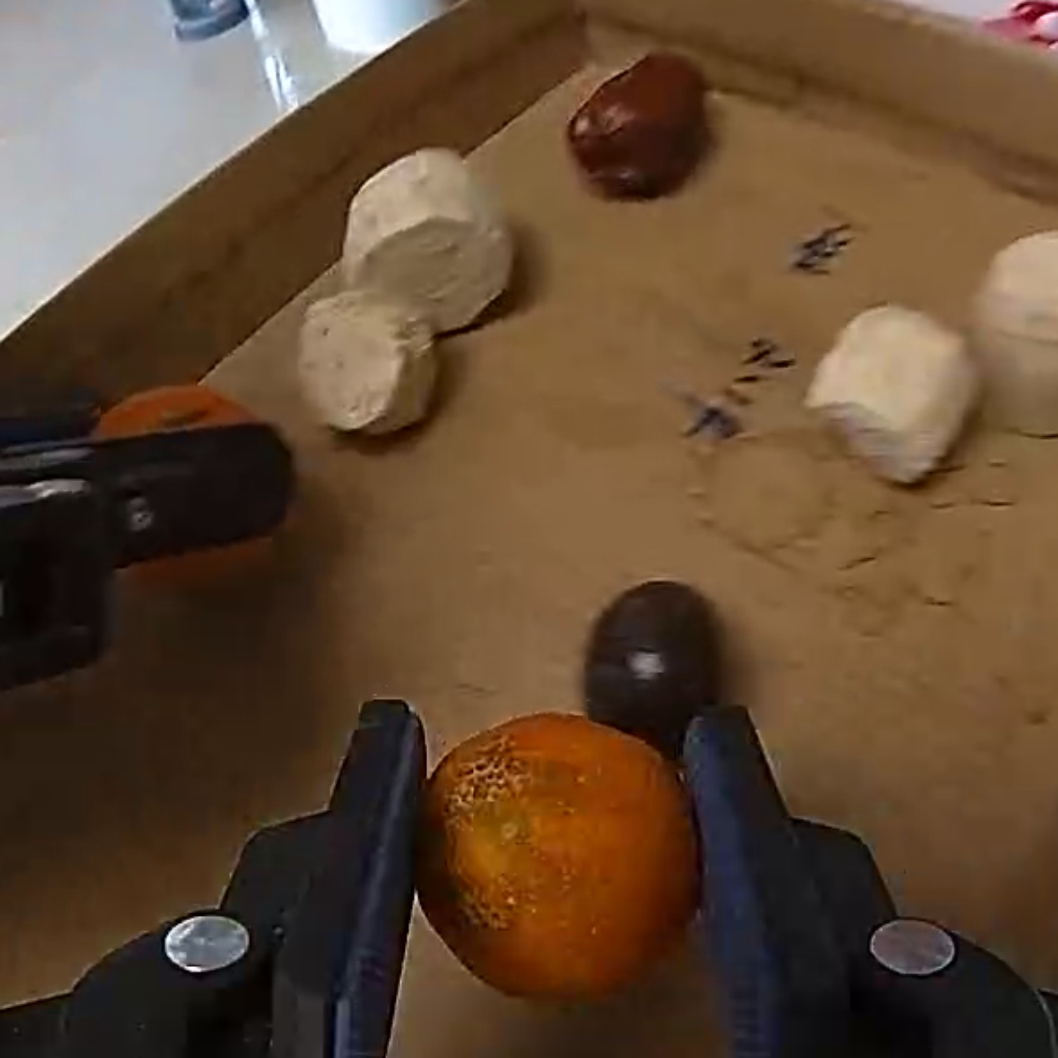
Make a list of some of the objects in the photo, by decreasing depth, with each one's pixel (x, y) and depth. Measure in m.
dark brown egg: [641, 133]; 0.240 m
beige cylindrical piece: [425, 235]; 0.212 m
beige cylindrical piece: [368, 363]; 0.200 m
beige cylindrical piece: [897, 386]; 0.176 m
dark brown egg: [653, 655]; 0.151 m

